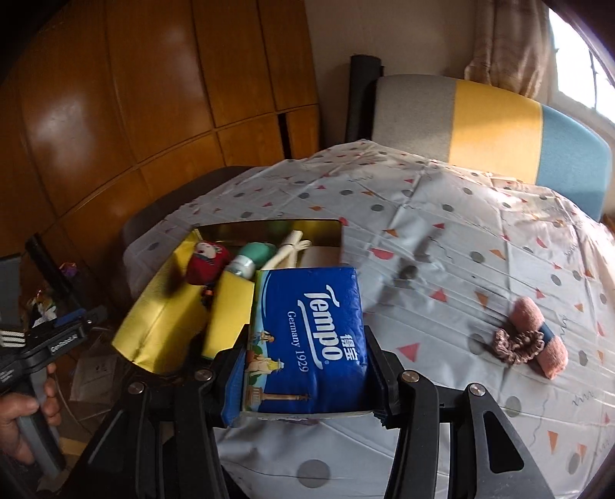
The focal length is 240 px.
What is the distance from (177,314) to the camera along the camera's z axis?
31.9cm

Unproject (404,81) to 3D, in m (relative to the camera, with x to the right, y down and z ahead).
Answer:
(0.428, -0.808, 0.716)

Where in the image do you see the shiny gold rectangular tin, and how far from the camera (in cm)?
(153, 318), 30.8 cm

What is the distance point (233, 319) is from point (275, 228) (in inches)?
7.64

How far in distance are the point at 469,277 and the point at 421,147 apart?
2.503ft

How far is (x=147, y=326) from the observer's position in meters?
0.293

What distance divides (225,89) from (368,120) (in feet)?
2.296

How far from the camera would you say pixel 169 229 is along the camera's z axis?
0.540m

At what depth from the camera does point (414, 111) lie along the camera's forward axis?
2.476ft

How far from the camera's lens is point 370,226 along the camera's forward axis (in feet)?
1.358

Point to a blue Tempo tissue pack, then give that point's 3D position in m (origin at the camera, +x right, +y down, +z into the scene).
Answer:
(307, 338), at (0.001, 0.029, 0.094)

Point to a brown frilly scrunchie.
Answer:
(516, 343)

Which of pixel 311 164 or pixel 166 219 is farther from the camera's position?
pixel 311 164

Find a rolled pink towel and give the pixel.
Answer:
(542, 338)

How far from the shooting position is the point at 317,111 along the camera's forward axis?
1277 mm

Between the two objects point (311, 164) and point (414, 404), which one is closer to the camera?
point (414, 404)

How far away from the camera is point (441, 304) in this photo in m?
0.272

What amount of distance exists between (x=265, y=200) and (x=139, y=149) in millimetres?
628

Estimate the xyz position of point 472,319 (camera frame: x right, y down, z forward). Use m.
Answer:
(0.218, 0.067, 0.248)

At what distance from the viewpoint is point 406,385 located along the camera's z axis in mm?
70
